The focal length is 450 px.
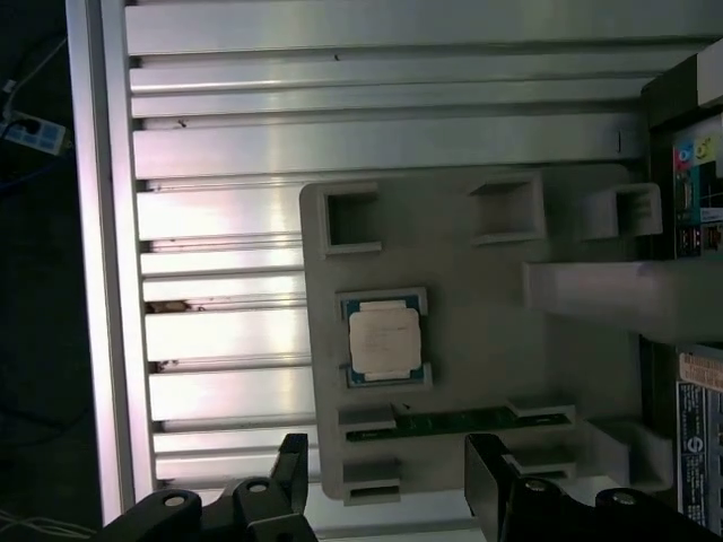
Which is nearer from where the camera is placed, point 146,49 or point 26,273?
point 146,49

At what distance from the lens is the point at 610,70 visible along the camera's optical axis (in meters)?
0.294

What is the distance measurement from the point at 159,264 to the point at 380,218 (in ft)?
0.481

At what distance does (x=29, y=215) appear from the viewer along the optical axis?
1074 millimetres

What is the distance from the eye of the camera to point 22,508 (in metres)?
1.119

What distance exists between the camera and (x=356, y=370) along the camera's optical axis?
0.904 ft

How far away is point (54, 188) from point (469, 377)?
1.162 meters

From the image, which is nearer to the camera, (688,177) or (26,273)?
(688,177)

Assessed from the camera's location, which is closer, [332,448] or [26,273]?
[332,448]

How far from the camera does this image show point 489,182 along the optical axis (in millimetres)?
257

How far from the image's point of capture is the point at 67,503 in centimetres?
112.2

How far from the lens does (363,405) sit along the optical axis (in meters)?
0.289

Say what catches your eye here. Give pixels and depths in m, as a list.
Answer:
- narrow green board (452, 419): 0.287 m

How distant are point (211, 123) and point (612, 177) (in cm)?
26.5

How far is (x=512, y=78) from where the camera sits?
0.293m

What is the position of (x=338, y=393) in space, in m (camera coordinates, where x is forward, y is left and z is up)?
(0.288, 0.014, -0.075)

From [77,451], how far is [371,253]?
1183 mm

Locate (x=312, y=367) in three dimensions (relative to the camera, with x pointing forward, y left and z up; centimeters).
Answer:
(29.4, 3.1, -5.9)
